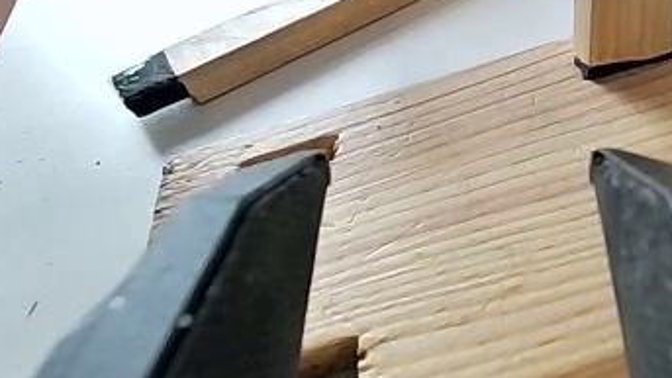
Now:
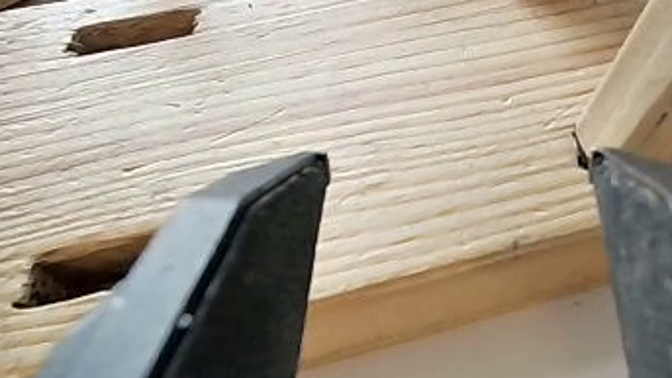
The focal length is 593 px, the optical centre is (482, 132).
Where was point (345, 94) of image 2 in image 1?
[474, 203]
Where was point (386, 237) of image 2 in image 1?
[533, 339]
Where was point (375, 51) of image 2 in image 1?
[494, 160]
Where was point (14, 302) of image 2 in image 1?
out of view
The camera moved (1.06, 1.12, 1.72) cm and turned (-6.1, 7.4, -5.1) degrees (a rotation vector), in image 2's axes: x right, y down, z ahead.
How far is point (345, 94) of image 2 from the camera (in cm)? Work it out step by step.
In image 1: (474, 203)
Lens distortion: small
Without the rotation = (474, 203) rotated by (6.1, -7.4, 5.1) degrees = (394, 136)
Parallax in x = 394 - 345 = 49 px
Pixels from centre = 394 - 482 = -88 px
Depth = (focal length × move right - pixels from centre × move ahead) / parallax = (593 × 1.06 - (-88) × 1.72) / 49 = (628.58 - (-151.36)) / 49 = 779.94 / 49 = 15.9 cm
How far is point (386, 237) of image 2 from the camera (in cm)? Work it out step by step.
In image 1: (533, 339)
Lens distortion: small
Without the rotation = (533, 339) rotated by (6.1, -7.4, 5.1) degrees = (441, 271)
Parallax in x = 441 - 386 = 55 px
Pixels from centre = 441 - 482 = -41 px
Depth = (focal length × move right - pixels from centre × move ahead) / parallax = (593 × 1.06 - (-41) × 1.72) / 55 = (628.58 - (-70.52)) / 55 = 699.1 / 55 = 12.7 cm
